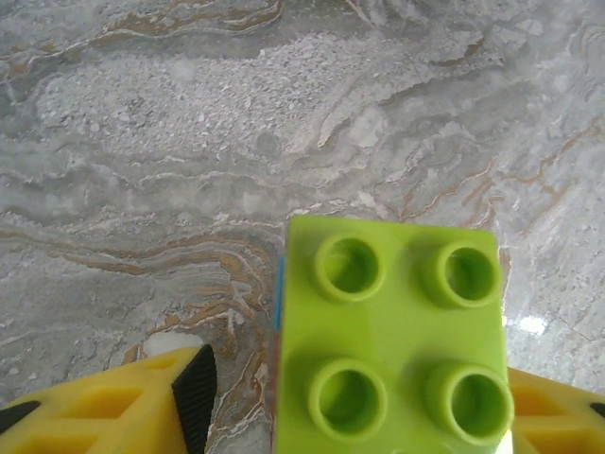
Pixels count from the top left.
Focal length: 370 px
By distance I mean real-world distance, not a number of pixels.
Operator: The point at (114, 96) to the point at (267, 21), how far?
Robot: My estimate is 84 millimetres.
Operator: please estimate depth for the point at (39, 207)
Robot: Depth: 149 millimetres.
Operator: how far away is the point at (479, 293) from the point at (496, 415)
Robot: It's about 20 millimetres.
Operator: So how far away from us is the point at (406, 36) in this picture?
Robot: The depth is 198 millimetres.
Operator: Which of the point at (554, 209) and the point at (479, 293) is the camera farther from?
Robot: The farther one is the point at (554, 209).
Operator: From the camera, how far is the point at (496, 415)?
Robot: Looks like 57 millimetres.
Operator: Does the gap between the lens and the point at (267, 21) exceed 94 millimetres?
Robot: Yes
